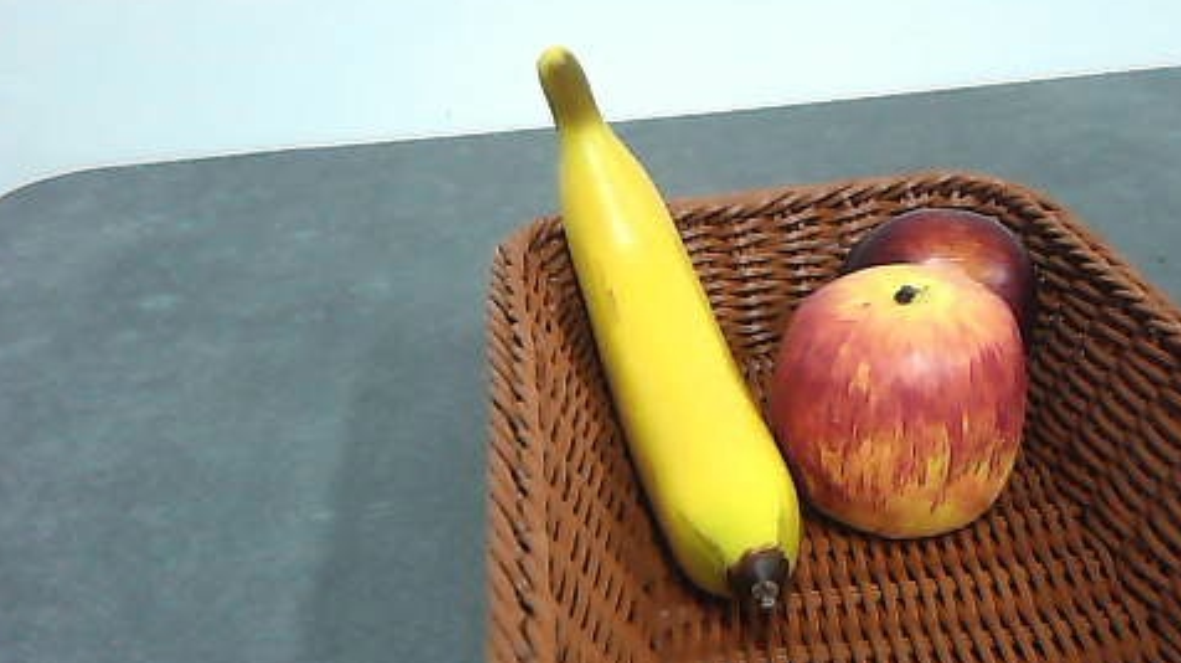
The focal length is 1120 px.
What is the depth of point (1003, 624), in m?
0.292
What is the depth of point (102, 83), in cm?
65.0
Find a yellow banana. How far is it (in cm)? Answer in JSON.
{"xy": [710, 465], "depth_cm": 28.5}
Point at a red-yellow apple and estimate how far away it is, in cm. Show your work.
Pixel: (896, 393)
Edge pixels: (876, 531), (920, 267)
Apparent span = √((920 - 876)² + (531 - 267)²) = 268 px
Real span ≈ 7.4 cm
Distance = focal length × real span / apparent span = 1120 × 7.4 / 268 = 30.9 cm
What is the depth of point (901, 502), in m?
0.303
